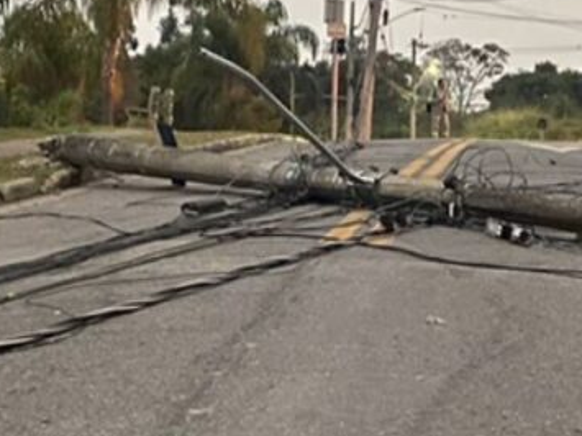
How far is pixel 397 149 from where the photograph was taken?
21.6m

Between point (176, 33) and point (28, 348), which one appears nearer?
point (28, 348)

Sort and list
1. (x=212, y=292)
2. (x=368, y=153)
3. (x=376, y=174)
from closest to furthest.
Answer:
(x=212, y=292)
(x=376, y=174)
(x=368, y=153)

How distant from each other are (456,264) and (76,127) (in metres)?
18.3

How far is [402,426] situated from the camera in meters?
4.79

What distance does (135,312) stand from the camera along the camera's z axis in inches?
273

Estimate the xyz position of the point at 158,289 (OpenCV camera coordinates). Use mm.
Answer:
(-759, 411, 7576)

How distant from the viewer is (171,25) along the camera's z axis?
43.1 m

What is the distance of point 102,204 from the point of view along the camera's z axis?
12587 millimetres

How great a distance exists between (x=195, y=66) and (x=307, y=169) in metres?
33.2

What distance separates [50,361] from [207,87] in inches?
1528

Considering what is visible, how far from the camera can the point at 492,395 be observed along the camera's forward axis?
5.22 m

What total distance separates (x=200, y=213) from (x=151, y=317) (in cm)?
395

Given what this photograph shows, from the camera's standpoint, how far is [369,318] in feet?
21.8

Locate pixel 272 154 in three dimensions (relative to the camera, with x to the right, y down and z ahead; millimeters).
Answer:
(-272, -973, 20312)

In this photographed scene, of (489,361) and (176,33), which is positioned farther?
(176,33)

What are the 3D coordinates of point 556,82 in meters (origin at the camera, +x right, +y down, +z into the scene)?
(16.16, -8.26, 78.83)

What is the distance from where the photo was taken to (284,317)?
6719 millimetres

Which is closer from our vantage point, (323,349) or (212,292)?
(323,349)

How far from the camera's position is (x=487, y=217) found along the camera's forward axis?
1007 centimetres

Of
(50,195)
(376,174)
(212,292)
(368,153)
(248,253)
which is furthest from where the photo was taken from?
(368,153)

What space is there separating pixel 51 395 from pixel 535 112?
58996 mm

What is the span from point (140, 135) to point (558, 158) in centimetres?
737
